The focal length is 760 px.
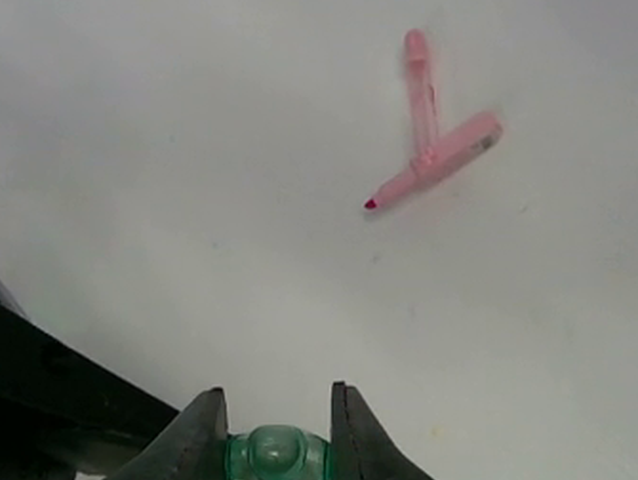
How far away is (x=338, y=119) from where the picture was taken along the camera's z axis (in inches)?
17.25

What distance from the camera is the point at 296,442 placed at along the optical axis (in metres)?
0.152

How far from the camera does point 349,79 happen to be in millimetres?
441

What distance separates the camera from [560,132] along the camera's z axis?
0.380m

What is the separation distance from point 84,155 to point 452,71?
0.847 ft

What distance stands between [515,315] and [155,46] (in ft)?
0.986

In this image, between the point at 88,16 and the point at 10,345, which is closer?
the point at 10,345

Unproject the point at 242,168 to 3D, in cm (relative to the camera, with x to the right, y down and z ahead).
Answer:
(-4.6, -4.2, 46.0)

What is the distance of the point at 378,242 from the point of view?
0.410 meters

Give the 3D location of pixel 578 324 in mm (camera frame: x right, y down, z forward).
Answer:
(123, 40, 356)

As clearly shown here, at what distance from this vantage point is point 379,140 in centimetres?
42.3

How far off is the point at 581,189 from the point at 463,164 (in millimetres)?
61

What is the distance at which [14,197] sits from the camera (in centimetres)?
54.5

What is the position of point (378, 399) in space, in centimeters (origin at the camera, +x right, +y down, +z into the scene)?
(3.1, 8.4, 39.1)

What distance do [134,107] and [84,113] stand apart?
45 millimetres

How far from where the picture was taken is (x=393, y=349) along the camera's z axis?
39.3cm

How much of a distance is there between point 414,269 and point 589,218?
90mm

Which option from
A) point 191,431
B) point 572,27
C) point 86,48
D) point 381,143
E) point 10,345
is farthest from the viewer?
point 86,48

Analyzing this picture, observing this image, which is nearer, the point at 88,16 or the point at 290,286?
the point at 290,286

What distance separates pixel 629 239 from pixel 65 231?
35.7 centimetres

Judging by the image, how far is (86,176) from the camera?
1.695 ft

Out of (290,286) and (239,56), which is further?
(239,56)

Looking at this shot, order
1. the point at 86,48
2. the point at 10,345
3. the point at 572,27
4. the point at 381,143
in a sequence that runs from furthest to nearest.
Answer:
the point at 86,48, the point at 381,143, the point at 572,27, the point at 10,345
